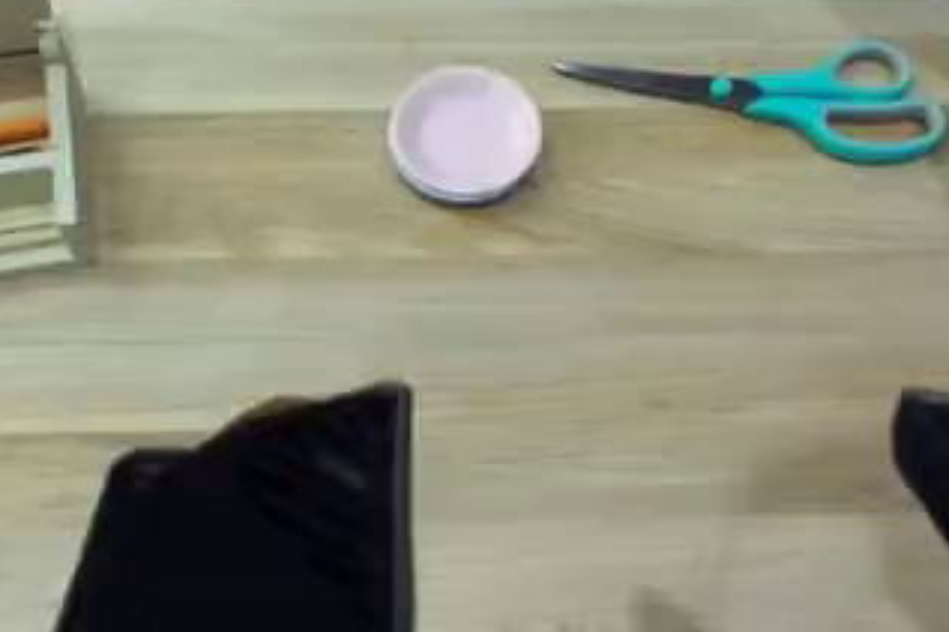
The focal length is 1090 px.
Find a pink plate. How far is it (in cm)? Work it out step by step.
Position in the image: (465, 124)
Opposite edges: (387, 134), (540, 134)
Size in pixels = 540 - 387 = 153 px
Physical size ≈ 8.0 cm
Distance from the camera = focal length * physical size / size in pixels = 1090 * 8.0 / 153 = 57.0 cm
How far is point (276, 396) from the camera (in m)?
0.523
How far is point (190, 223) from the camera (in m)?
0.567
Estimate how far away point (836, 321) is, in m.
0.546
